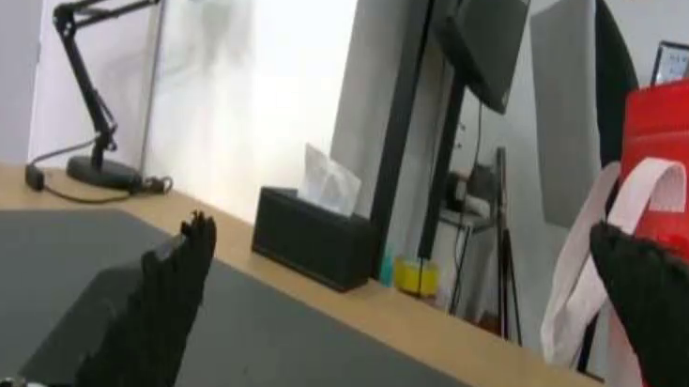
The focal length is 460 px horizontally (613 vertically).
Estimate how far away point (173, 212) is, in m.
0.943
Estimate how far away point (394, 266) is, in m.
1.310
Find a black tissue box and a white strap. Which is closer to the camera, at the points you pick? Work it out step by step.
Black tissue box: pixel (327, 245), depth ≈ 80.4 cm
White strap: pixel (655, 184), depth ≈ 25.0 cm
Depths: 25.0 < 80.4
Closer to the camera: white strap
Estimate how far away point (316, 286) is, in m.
0.780
